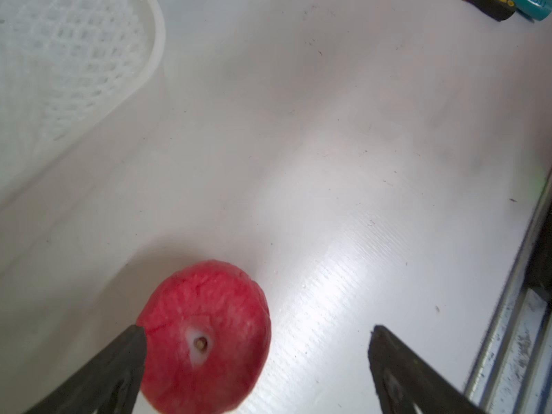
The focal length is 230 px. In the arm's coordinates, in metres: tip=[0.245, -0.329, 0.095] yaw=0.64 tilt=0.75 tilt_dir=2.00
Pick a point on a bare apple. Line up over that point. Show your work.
Bare apple: at (206, 333)
Spot straight below the gripper: (249, 323)
Gap right in the image ≈ -0.021 m
Gap up in the image ≈ -0.004 m
Image right, in the arm's axes = (cos(yaw), sin(yaw)) = (cos(0.64), sin(0.64)) = (0.802, 0.597)
Image up, in the arm's axes = (-sin(yaw), cos(yaw)) = (-0.597, 0.802)
Move = gap right * image right + gap up * image up = -0.021 * (0.802, 0.597) + (-0.004) * (-0.597, 0.802) = (-0.014, -0.016) m
New position = tip + move = (0.245, -0.329) + (-0.014, -0.016) = (0.231, -0.345) m
Length of the move = sqrt((-0.014)^2 + (-0.016)^2) = 0.021 m
Already lined up (within 0.02 m)? 0.021 >= 0.02, so no
